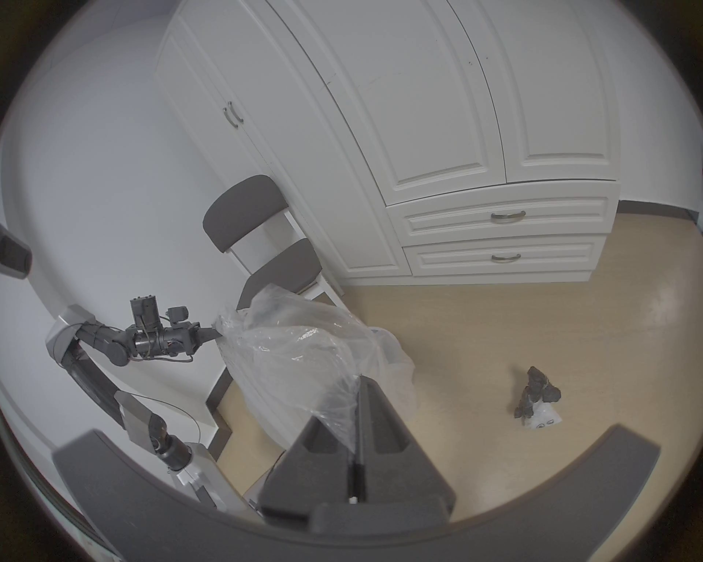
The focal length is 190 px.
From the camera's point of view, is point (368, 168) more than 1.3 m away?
No.
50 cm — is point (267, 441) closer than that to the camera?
No.
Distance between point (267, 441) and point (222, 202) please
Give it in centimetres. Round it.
Roughly 109 cm.
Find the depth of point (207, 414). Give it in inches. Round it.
Roughly 30 in.
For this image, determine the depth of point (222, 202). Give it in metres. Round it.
Roughly 0.68 m.
